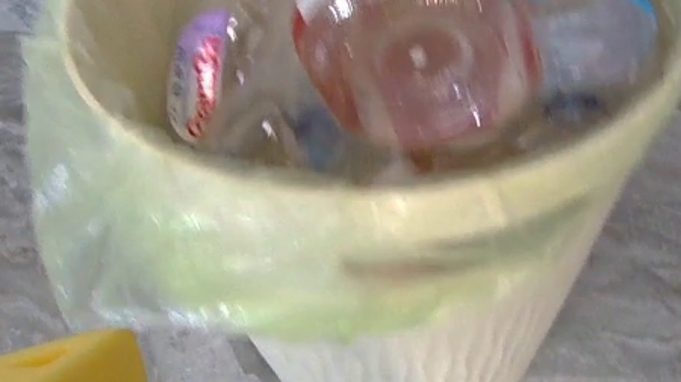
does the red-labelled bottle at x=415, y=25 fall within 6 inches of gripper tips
yes
